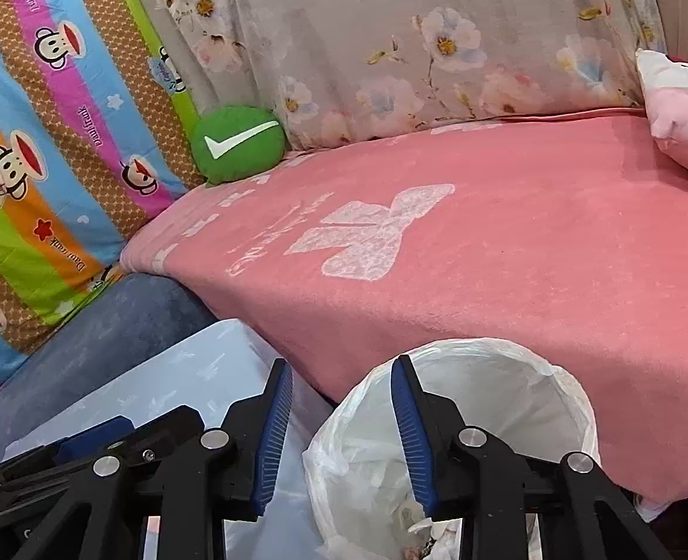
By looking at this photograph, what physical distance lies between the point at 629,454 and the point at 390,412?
279 mm

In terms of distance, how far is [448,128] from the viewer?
89.8cm

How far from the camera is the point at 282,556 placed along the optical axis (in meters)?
0.236

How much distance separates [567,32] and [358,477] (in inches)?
35.77

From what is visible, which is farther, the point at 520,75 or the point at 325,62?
the point at 325,62

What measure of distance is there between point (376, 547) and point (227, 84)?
1.415 meters

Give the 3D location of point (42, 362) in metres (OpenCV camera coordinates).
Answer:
(-0.855, 0.233, 0.757)

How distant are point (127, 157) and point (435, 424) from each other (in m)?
1.277

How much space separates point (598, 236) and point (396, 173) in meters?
0.460

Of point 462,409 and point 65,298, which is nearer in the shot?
point 462,409

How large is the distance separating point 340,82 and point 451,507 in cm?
112.1

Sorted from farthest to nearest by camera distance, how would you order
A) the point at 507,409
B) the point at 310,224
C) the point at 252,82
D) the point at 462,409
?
the point at 252,82 → the point at 310,224 → the point at 462,409 → the point at 507,409

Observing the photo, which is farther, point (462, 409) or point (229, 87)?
point (229, 87)

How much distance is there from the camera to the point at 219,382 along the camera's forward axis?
1.505 ft

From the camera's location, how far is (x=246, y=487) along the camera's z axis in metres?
0.070

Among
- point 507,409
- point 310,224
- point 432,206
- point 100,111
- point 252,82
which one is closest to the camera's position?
point 507,409

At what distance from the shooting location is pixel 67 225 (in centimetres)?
88.0

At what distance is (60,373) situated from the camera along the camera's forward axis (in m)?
0.664

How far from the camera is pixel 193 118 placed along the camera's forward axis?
4.011 ft

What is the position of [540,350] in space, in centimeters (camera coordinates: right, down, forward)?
(18.4, 6.5, 30.3)

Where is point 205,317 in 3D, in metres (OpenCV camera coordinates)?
(-0.361, 0.097, 0.901)

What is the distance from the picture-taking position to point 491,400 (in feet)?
1.202

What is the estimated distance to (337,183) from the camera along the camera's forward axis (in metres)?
0.814
